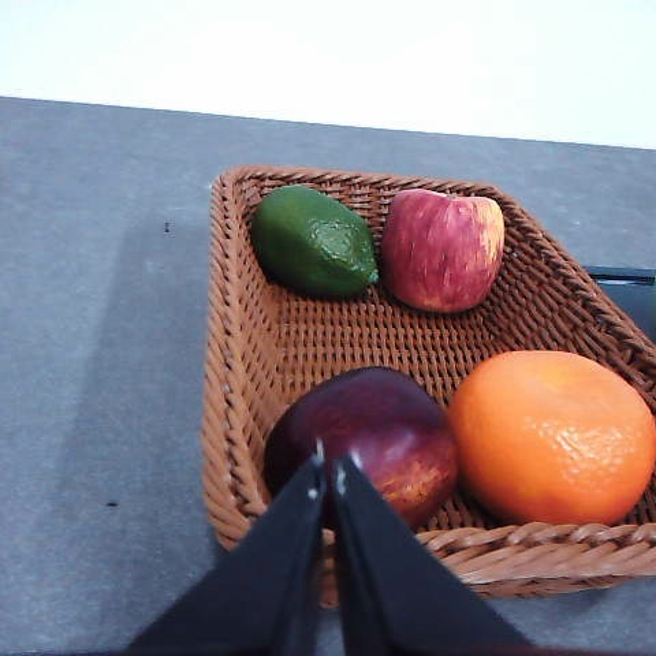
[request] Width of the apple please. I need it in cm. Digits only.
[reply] 6.8
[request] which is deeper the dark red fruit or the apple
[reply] apple
